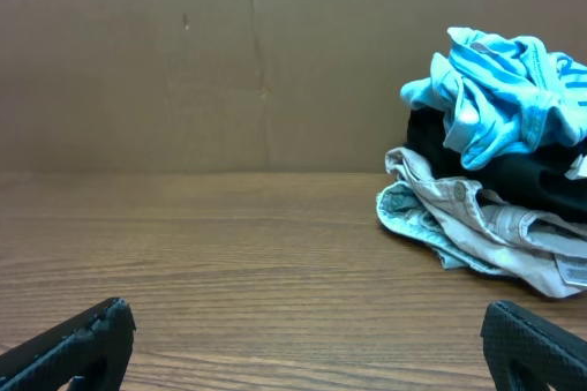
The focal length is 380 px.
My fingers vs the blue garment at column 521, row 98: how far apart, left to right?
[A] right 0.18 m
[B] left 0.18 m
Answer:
[A] right 0.18 m
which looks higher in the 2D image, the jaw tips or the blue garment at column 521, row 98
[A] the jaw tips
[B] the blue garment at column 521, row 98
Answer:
[B] the blue garment at column 521, row 98
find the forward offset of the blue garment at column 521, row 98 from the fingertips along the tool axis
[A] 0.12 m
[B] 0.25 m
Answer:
[B] 0.25 m
